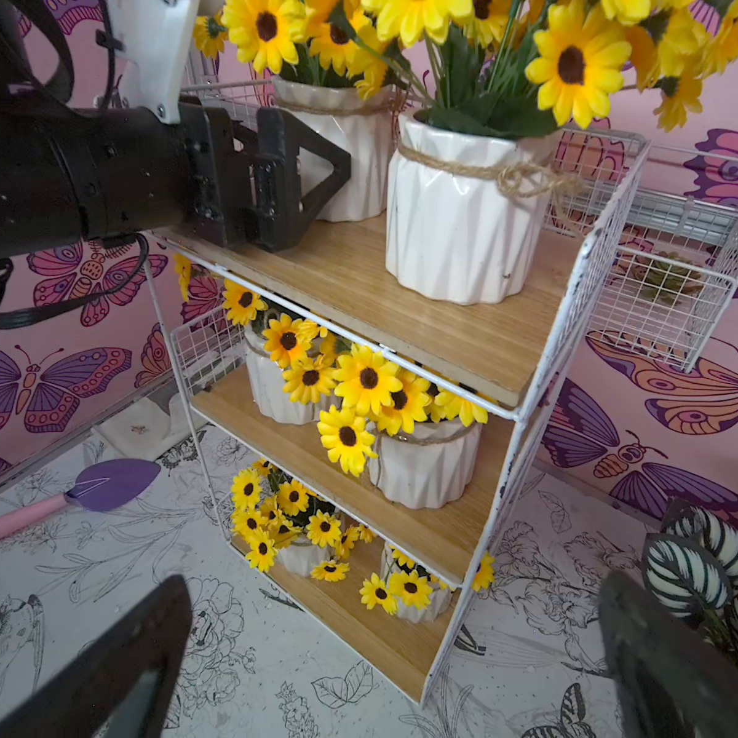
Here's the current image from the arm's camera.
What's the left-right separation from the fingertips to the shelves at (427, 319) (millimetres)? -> Right: 15 millimetres.
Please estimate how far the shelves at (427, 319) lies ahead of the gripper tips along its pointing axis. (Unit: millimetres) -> 143 millimetres.
